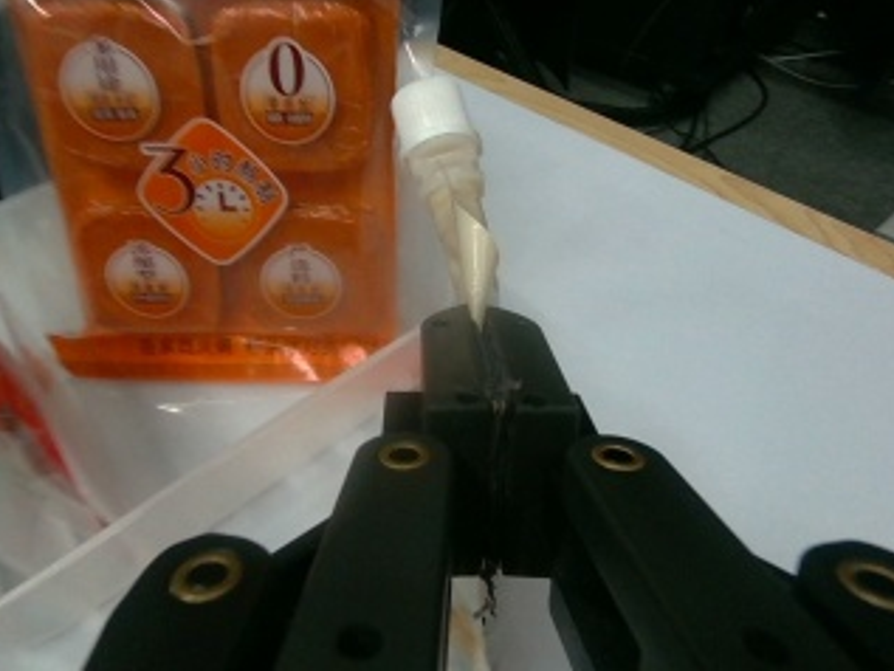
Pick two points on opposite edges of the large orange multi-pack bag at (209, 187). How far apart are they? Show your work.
Physical size ≈ 14.1 cm
Edges: (57, 187), (393, 187)
Size in pixels = 393 - 57 = 336 px
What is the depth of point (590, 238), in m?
0.350
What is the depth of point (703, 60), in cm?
139.3
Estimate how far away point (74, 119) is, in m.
0.236
